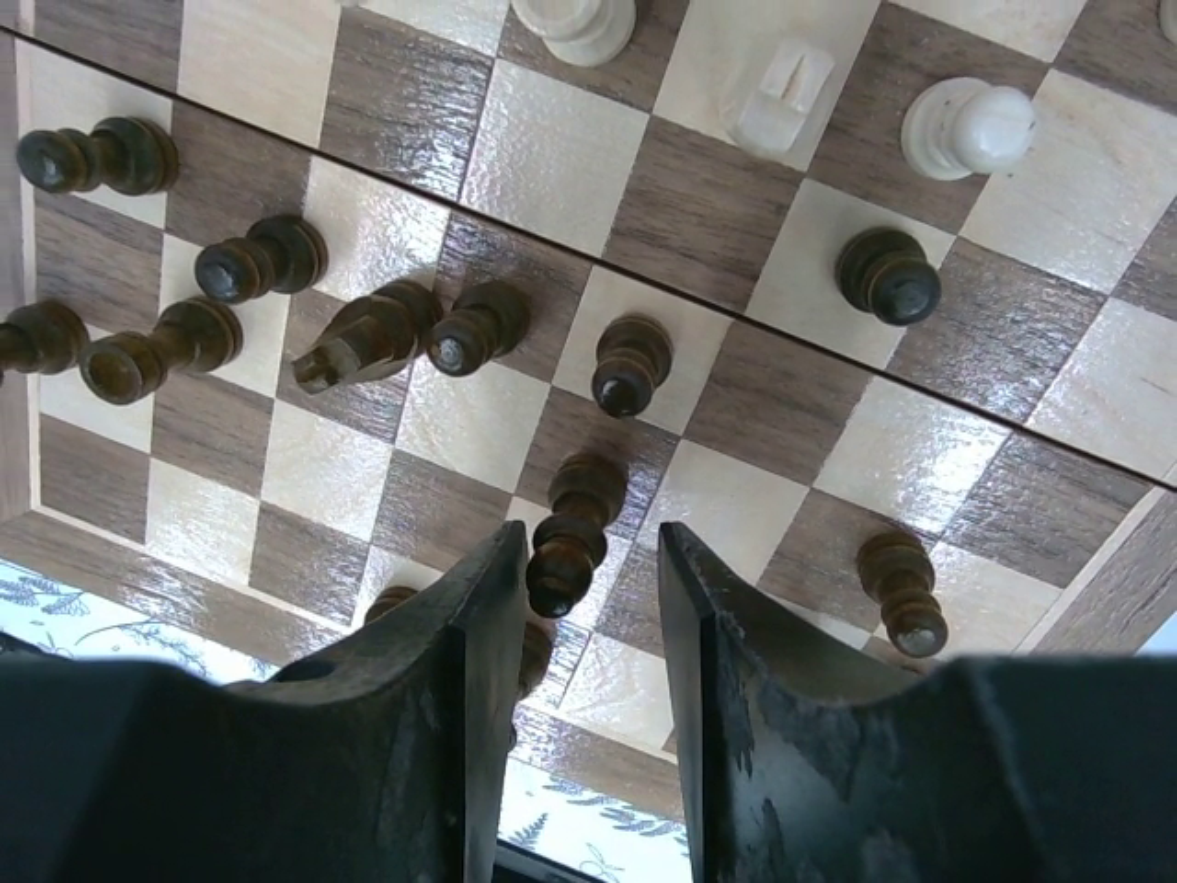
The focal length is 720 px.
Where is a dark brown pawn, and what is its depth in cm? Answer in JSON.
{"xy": [194, 339], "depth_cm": 15.3}
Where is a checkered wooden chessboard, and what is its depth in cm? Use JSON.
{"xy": [451, 157], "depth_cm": 14.1}
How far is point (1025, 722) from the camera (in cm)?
3.2
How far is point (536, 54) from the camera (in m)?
0.132
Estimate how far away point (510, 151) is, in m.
0.139
